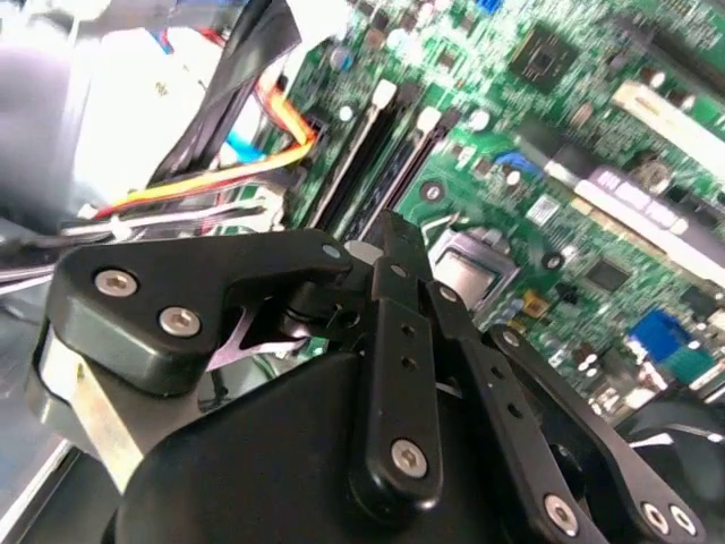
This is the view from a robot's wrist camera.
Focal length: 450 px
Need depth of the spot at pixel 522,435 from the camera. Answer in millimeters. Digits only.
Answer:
81
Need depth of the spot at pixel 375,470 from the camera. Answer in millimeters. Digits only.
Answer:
61
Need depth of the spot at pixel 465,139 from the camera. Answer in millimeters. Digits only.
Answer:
204
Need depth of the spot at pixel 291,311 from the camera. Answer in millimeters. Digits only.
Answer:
112
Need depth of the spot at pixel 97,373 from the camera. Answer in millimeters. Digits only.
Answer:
71
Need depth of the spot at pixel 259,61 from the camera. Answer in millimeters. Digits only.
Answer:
128
